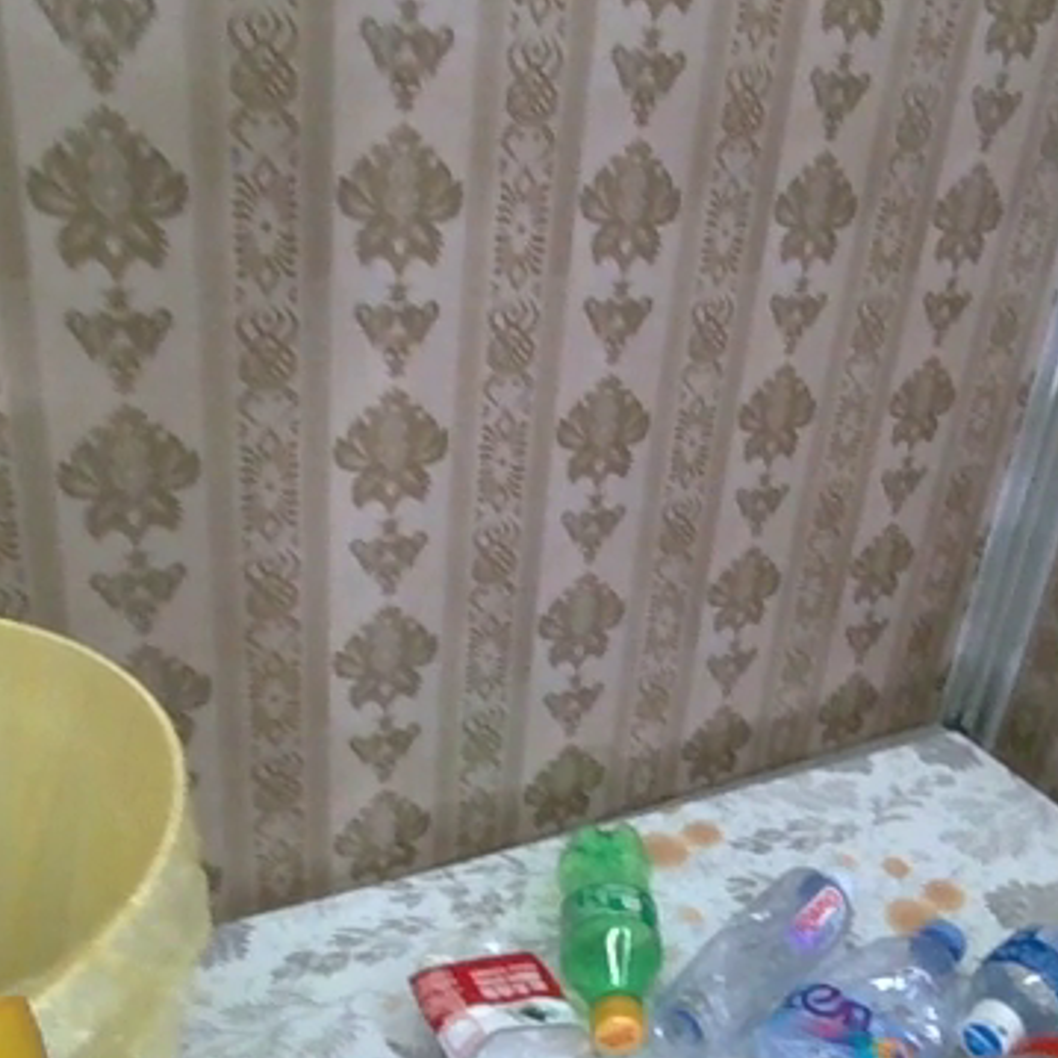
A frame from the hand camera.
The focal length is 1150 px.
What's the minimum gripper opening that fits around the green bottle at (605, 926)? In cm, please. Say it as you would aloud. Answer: Six centimetres
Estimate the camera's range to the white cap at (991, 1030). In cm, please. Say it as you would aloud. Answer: Sixty-five centimetres
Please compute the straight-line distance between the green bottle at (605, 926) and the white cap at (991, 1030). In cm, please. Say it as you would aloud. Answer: Twenty-three centimetres
